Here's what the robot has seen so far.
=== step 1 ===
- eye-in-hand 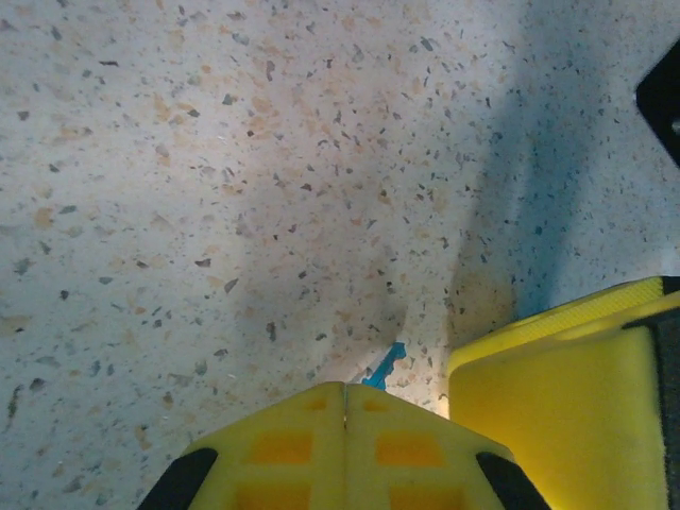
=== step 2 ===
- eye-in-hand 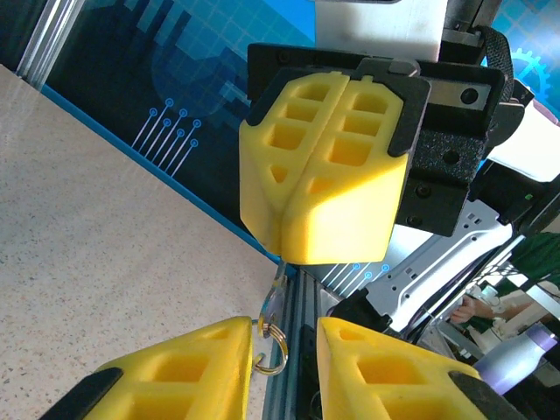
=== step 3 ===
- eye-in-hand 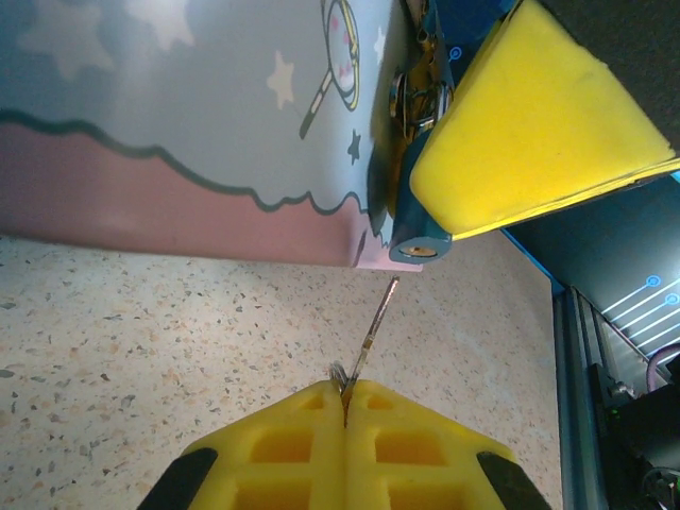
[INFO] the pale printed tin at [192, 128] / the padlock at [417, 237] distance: 51 mm.
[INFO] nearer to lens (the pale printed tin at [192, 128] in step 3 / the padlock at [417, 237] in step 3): The pale printed tin.
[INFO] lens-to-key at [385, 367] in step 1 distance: 110 mm.
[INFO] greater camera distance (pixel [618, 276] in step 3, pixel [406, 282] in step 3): Pixel [618, 276] in step 3.
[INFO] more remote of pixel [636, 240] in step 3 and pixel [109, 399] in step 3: Pixel [636, 240] in step 3.
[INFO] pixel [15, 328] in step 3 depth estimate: 143 mm.
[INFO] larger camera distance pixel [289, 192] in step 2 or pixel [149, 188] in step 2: Pixel [149, 188] in step 2.
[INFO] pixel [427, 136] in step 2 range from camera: 135 mm.
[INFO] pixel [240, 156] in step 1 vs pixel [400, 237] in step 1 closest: Pixel [240, 156] in step 1.
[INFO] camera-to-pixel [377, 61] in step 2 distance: 122 mm.
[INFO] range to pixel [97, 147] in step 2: 646 mm.
